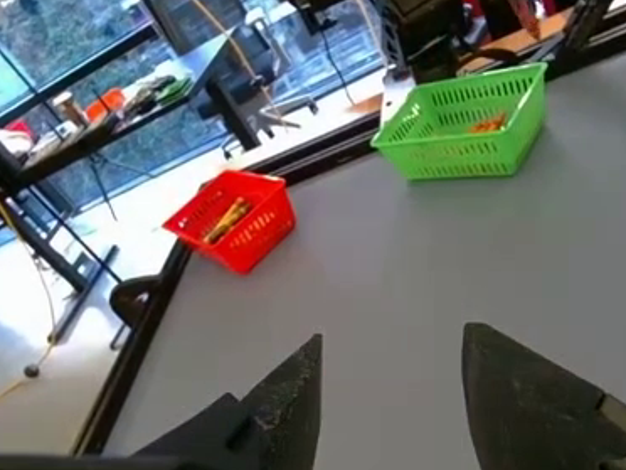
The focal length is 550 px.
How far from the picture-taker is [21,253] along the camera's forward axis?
12.543 feet

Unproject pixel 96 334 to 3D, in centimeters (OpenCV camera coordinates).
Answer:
(-102.1, 47.2, 258.8)

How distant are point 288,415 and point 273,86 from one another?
122.79 inches

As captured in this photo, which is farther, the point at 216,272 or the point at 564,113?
the point at 216,272

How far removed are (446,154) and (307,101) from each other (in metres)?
2.855

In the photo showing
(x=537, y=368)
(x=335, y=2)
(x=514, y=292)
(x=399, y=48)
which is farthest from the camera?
(x=335, y=2)

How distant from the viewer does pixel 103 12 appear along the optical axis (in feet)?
10.674

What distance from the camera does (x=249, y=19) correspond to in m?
3.166

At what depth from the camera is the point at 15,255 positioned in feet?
12.522

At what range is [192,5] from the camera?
316.7 cm

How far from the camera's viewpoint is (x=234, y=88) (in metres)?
2.460

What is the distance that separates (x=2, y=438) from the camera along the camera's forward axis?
7.534 feet

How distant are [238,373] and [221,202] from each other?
29.8cm

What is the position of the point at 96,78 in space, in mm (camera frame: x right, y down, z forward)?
(-1340, -969, 3454)

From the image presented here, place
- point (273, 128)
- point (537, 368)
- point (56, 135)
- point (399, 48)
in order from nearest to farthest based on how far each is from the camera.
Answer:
point (537, 368) < point (399, 48) < point (56, 135) < point (273, 128)

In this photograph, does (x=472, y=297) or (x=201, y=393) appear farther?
(x=201, y=393)

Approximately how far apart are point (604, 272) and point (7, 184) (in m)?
2.332

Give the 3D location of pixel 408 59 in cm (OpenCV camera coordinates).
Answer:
(10.7, -19.5, 61.0)

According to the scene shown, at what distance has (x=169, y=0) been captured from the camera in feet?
10.333

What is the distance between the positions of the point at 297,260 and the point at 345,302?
10.8 cm

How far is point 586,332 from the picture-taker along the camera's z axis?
33.7cm

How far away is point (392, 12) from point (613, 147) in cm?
25.7

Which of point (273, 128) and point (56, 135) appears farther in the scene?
point (273, 128)
